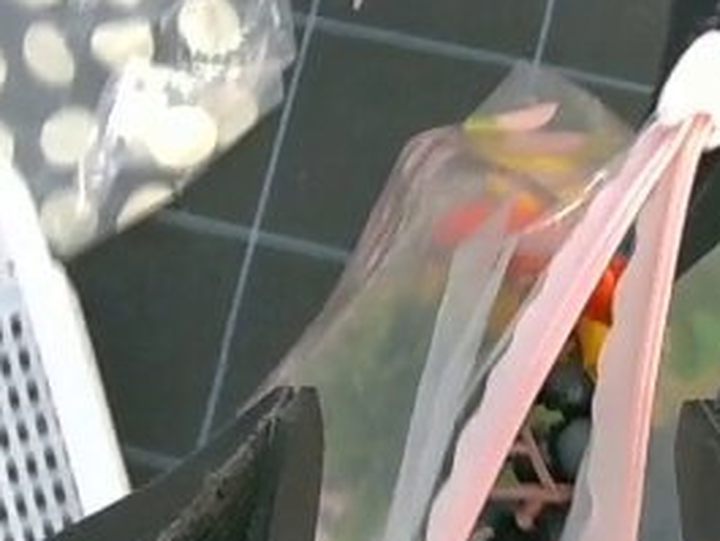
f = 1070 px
> Estimate the distance from the camera to the spot at (110, 142). [cm]
50.8
> what depth is the spot at (74, 197) at
[cm]
51.6
> Tell me the distance from the viewpoint to the spot at (444, 515). [cm]
18.7
> Does the spot at (9, 50) lie farther from the camera than the spot at (705, 493)? Return a boolean.
True
> what is distance of the spot at (504, 509) to the camera
[cm]
45.7
> Let me check the distance from the spot at (444, 515) to the spot at (110, 142). [cm]
35.9
> What is the depth value of the spot at (259, 99)? [cm]
50.1
> How far apart are the spot at (504, 509) and the spot at (9, 50) in real space, point to point? [cm]
31.4
